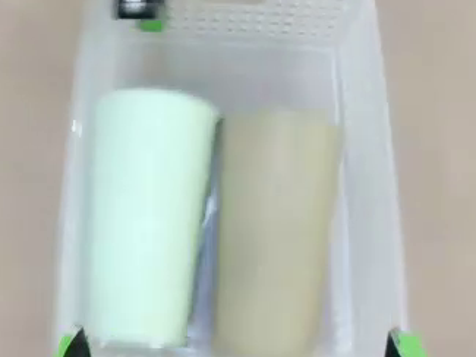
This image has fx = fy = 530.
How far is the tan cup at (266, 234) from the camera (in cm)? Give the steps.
Real span ≈ 6.7 cm
Edges: (221, 233), (329, 237)
Apparent span = sqrt((329 - 221)^2 + (237 - 233)^2) = 108 px
Distance from the camera = focal length * real span / apparent span = 530 * 6.7 / 108 = 32.9 cm
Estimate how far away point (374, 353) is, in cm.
35.1
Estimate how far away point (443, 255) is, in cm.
41.0
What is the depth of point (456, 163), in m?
0.442
